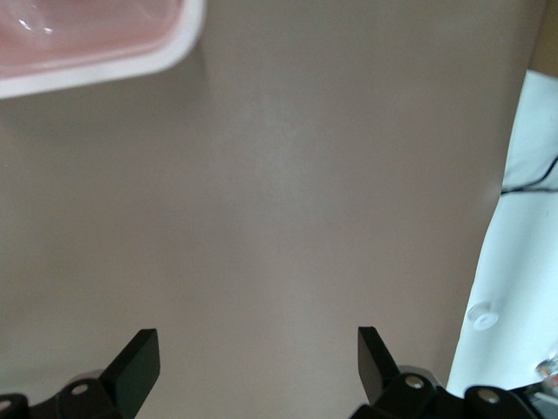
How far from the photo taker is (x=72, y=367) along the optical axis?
63.4 cm

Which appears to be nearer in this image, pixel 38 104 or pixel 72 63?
pixel 72 63

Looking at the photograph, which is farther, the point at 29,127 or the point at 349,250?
the point at 349,250

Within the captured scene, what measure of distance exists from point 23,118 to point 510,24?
2.071 feet

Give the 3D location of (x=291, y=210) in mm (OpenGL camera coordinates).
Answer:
(17, 0, -537)

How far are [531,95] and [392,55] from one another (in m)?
0.24

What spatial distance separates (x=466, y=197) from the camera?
58.4 centimetres

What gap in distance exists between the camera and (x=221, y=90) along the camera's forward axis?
427 mm

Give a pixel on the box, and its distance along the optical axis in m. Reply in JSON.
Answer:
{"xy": [132, 58], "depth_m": 0.296}

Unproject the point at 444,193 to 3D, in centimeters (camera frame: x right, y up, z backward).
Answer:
(27.7, 3.0, -57.1)

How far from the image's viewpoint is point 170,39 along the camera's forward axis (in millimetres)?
300

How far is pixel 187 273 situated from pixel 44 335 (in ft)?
0.92

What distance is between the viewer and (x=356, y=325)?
28.02 inches

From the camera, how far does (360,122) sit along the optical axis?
481mm

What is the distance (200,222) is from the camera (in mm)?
520

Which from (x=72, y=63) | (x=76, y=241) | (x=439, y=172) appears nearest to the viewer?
(x=72, y=63)

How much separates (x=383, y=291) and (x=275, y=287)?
22.3cm

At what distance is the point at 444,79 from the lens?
1.538ft
